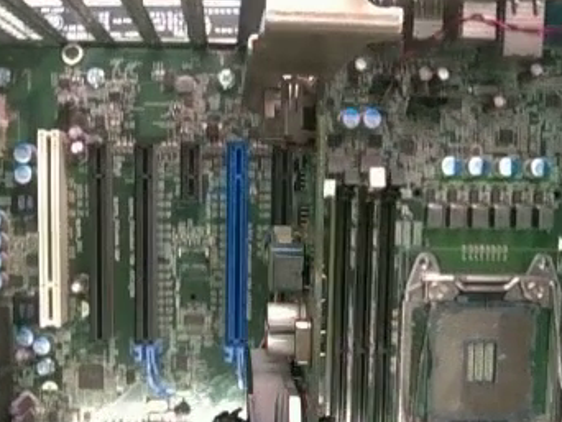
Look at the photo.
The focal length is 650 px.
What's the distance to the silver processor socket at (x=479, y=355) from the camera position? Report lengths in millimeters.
Depth: 307 mm.
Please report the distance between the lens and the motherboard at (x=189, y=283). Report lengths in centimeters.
I'd say 29.6 cm.
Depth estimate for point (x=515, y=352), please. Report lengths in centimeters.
Roughly 30.8 cm.
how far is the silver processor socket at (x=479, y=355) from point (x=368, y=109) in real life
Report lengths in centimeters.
It comes to 12.7 cm.
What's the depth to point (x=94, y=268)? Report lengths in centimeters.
That's 28.6 cm.
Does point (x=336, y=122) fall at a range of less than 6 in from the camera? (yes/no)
No
